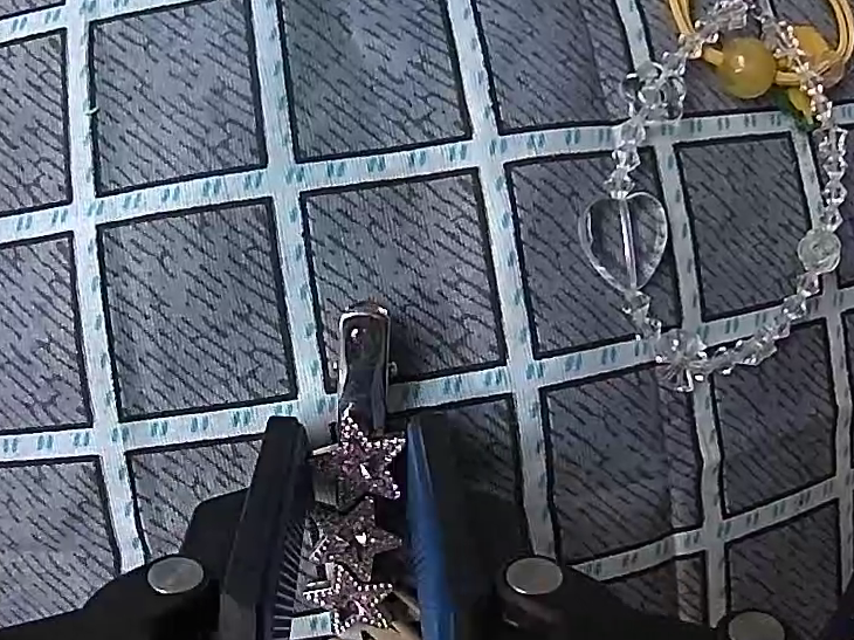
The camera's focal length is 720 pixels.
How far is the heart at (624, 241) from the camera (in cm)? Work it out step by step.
True size ~ 1.9 cm
Edge pixels: (620, 197), (630, 293)
Size in the image = sqrt((630 - 620)**2 + (293 - 197)**2) = 97 px
Distance from the camera = focal length * true size / size in the image = 720 * 1.9 / 97 = 14.1 cm
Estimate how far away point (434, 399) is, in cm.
13.3
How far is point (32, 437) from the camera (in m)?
0.13
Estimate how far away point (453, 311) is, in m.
0.14
